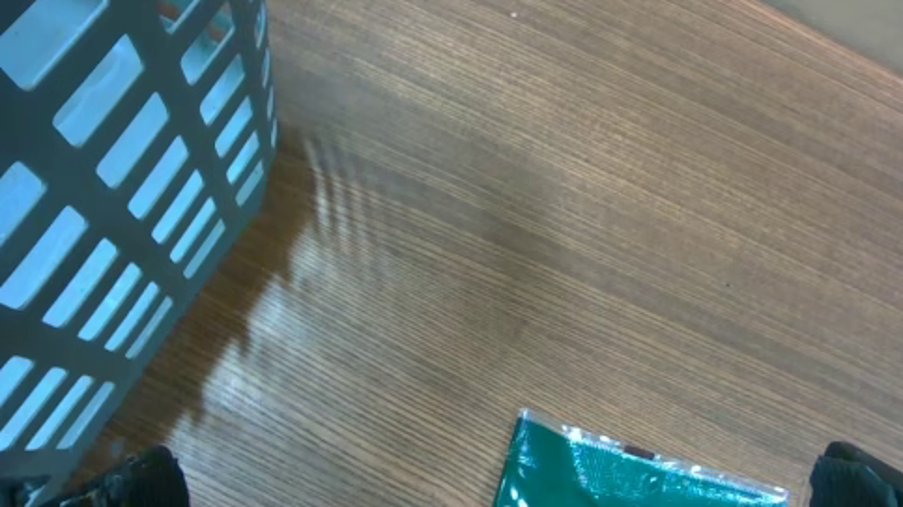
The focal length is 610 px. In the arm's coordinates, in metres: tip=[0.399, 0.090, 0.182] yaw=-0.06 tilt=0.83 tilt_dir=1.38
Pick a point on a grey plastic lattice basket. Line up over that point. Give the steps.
Grey plastic lattice basket: at (92, 126)
Going straight down, the gripper lands at: (435, 492)
Error right in the image ≈ -0.096 m
Error up in the image ≈ 0.080 m
Image right, in the arm's axes = (cos(yaw), sin(yaw)) = (cos(-0.06), sin(-0.06)) = (0.998, -0.060)
Image up, in the arm's axes = (-sin(yaw), cos(yaw)) = (0.060, 0.998)
Move = error right * image right + error up * image up = -0.096 * (0.998, -0.060) + 0.080 * (0.060, 0.998) = (-0.091, 0.086) m
Target = tip + move = (0.399, 0.090) + (-0.091, 0.086) = (0.308, 0.176) m
Distance to move = sqrt((-0.091)^2 + 0.086^2) = 0.125 m
Already lined up (within 0.02 m)? 0.125 >= 0.02, so no
